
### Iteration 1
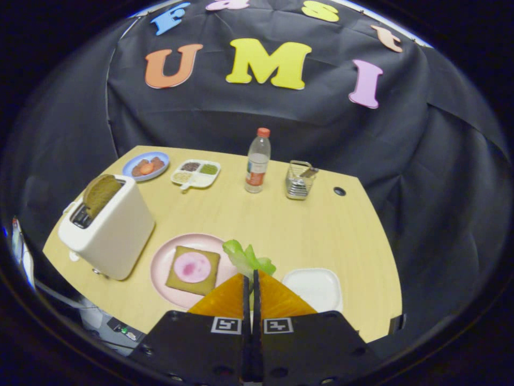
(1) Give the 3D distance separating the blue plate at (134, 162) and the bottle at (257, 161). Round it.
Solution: roughly 54 centimetres
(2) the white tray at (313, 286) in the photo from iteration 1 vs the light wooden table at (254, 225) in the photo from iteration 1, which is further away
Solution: the light wooden table
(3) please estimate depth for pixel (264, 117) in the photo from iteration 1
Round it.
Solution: roughly 74 centimetres

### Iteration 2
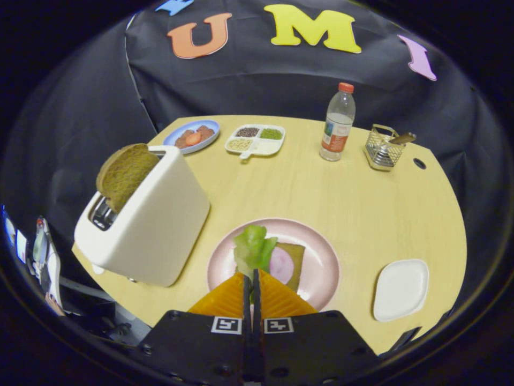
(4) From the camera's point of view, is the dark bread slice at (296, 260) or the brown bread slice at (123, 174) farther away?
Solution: the dark bread slice
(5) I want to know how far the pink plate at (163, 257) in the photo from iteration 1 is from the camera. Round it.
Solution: roughly 31 centimetres
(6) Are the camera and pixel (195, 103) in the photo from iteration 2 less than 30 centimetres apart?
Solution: no
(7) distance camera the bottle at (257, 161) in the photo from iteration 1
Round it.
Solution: roughly 48 centimetres
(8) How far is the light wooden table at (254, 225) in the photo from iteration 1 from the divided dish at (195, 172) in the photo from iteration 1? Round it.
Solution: roughly 31 centimetres
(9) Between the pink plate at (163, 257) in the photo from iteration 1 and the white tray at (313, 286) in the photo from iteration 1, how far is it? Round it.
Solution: roughly 34 centimetres
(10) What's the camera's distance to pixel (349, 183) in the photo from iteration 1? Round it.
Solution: roughly 69 centimetres
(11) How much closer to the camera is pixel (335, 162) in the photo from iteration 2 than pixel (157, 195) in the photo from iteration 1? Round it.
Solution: 8 centimetres
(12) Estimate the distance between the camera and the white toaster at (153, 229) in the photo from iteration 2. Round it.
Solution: roughly 19 centimetres
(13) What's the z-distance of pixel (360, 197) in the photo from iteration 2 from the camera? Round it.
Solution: roughly 33 centimetres
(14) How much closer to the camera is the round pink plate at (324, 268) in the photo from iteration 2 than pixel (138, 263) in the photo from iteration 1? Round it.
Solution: 6 centimetres
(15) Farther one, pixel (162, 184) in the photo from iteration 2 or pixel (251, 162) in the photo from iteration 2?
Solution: pixel (251, 162) in the photo from iteration 2
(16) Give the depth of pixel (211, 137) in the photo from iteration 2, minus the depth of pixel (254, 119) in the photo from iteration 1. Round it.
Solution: -26 centimetres
